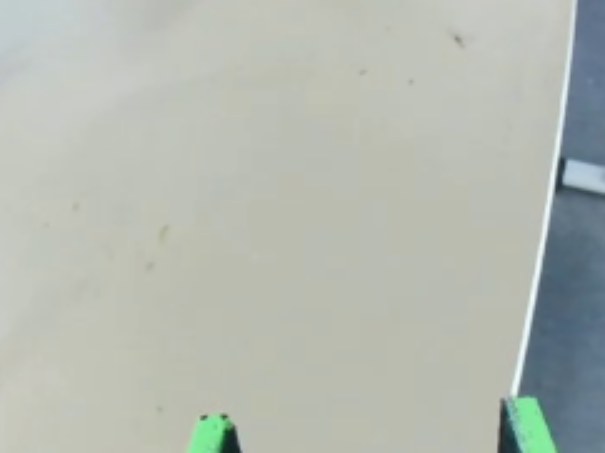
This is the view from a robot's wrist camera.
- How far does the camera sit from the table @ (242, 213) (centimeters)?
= 37.4
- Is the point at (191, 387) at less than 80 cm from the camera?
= Yes.
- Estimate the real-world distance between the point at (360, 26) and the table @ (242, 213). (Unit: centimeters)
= 15.6
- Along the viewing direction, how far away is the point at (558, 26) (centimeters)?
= 37.7
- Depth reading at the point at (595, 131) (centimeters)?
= 130.4
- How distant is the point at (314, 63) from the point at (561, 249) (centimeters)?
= 96.4
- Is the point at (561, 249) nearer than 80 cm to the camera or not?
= No.
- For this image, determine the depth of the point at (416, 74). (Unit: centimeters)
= 38.5
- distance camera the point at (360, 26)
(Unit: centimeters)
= 41.4
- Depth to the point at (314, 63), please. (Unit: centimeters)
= 40.9
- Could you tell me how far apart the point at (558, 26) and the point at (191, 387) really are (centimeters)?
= 32.7
